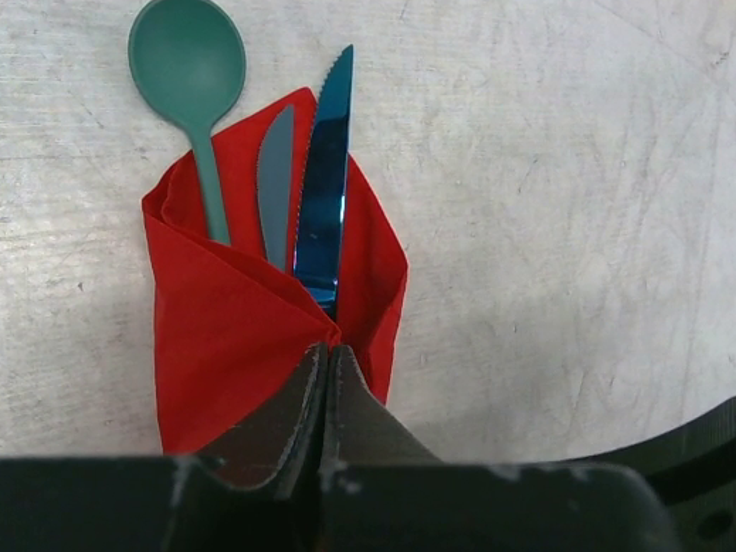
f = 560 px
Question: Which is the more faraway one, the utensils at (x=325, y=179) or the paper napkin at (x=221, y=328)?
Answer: the utensils

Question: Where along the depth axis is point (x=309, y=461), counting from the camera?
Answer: 75 mm

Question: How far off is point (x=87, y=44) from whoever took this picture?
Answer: 197 mm

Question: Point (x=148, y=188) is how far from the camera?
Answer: 205 mm

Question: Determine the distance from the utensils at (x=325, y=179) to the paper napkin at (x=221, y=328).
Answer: 80 mm

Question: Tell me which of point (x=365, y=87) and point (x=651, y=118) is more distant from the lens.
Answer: point (x=651, y=118)

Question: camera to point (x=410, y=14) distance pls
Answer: 255 mm

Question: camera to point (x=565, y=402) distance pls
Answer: 290 mm

